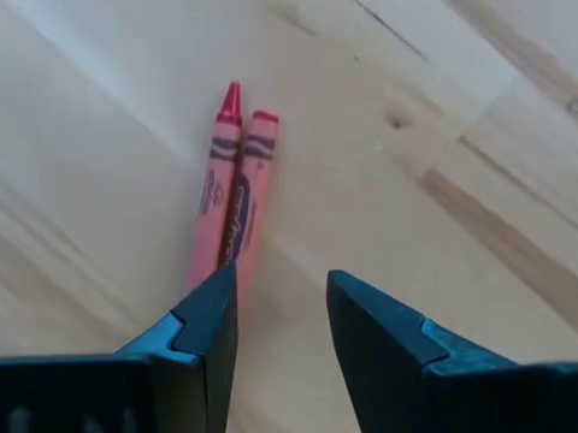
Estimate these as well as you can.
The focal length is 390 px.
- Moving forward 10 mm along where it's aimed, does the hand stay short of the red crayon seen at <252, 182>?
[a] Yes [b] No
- a
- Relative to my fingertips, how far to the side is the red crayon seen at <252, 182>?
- 1.2 cm left
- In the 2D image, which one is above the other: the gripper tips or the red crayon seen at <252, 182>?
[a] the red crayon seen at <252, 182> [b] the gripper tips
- a
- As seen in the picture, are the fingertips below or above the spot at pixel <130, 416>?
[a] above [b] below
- a
